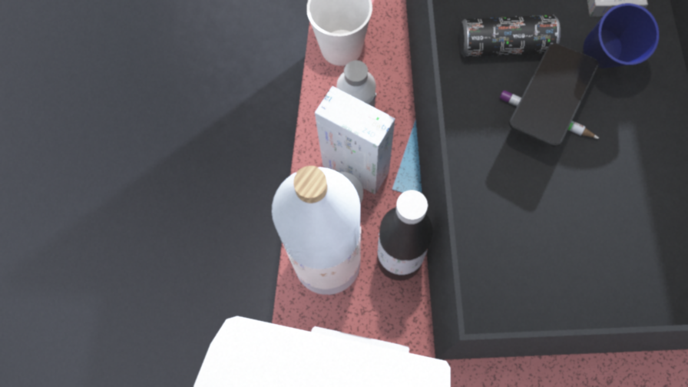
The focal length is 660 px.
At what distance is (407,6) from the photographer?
38.73 inches

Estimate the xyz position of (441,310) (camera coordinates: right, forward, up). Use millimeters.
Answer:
(111, 745, -132)

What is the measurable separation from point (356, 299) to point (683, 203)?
1.502 feet

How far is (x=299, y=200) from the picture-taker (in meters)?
0.596

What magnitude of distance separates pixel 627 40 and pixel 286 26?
102.9 cm

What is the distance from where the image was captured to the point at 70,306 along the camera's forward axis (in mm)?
1532

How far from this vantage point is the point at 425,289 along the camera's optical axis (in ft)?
2.825

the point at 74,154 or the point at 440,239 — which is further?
the point at 74,154

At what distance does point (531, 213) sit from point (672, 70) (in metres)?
0.308

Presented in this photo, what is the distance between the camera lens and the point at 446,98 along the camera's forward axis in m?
0.947

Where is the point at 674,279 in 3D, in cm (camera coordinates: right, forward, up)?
(42.8, 85.4, -11.1)

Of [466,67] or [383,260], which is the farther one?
[466,67]

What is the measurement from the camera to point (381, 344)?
2.158 feet

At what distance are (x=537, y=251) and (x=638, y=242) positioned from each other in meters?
0.135

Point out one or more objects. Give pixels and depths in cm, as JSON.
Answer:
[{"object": "phone", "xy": [554, 94], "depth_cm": 89.1}, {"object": "cup", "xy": [623, 37], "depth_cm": 93.2}, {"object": "bottle", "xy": [319, 228], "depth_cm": 62.1}, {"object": "can", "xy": [507, 35], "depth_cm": 92.1}]

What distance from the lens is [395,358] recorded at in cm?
28.0

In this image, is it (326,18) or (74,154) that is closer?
(326,18)

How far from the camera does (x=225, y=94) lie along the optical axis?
5.582 feet
